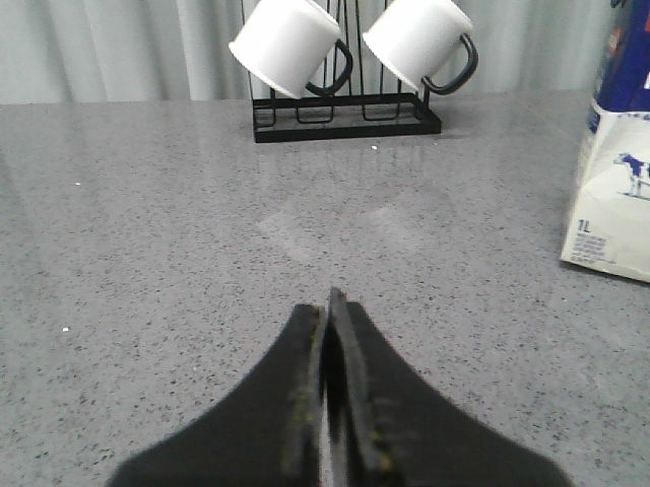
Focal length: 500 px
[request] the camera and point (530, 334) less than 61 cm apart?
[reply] yes
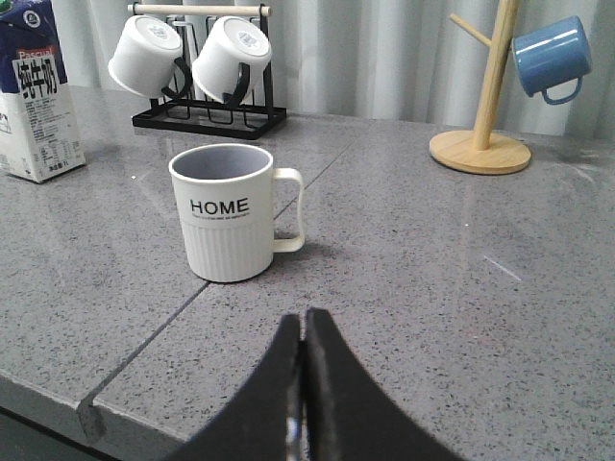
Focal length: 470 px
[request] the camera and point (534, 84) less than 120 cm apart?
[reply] yes
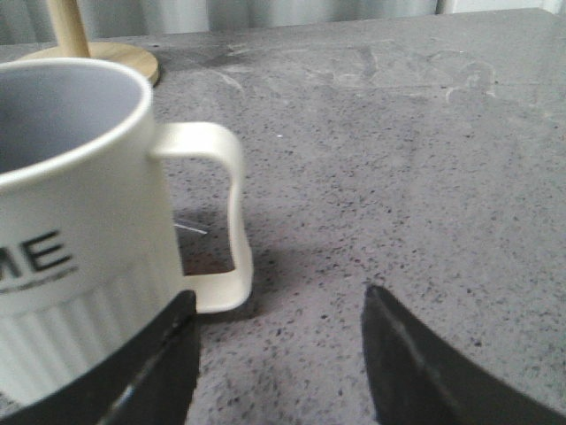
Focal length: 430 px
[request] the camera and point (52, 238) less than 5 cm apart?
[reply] no
